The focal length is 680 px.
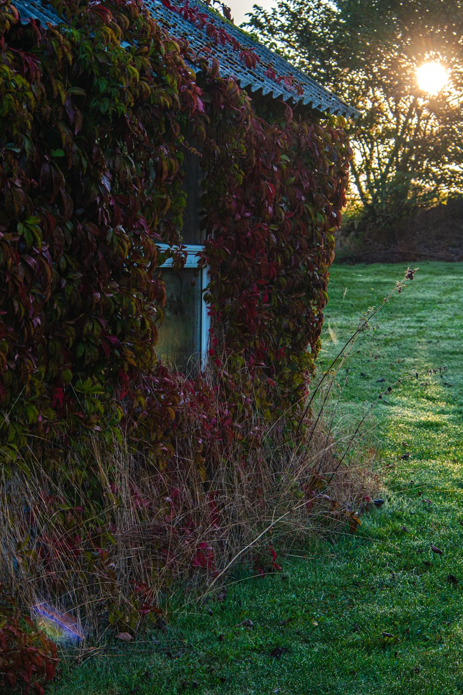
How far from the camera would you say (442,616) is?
412 cm

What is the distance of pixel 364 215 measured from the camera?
27.0 m

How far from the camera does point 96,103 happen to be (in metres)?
3.82

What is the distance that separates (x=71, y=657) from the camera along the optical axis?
361cm

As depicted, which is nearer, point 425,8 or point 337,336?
point 337,336

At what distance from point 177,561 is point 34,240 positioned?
2117 mm

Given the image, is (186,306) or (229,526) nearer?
(229,526)

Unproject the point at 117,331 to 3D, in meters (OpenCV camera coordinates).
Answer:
(-0.69, -0.09, 4.12)

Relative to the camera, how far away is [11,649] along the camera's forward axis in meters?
3.27

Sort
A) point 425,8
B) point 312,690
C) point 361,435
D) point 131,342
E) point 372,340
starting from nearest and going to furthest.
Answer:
point 312,690 → point 131,342 → point 361,435 → point 372,340 → point 425,8

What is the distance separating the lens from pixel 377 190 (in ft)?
87.2

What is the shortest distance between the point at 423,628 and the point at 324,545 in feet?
3.83

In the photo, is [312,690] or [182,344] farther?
[182,344]

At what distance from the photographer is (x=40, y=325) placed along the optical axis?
3.71m

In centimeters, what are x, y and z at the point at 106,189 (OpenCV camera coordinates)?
(-71, -90, 390)

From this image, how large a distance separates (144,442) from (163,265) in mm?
1546

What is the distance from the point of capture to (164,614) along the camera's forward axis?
3998 millimetres

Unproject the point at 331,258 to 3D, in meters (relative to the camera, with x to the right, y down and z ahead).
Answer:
(0.98, -0.88, 6.67)

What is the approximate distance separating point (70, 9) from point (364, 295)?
15.3 m

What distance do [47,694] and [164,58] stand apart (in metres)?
3.67

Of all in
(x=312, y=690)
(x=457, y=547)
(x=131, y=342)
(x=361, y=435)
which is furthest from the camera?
(x=361, y=435)

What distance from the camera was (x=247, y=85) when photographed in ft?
18.7

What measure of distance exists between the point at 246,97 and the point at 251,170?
559 mm
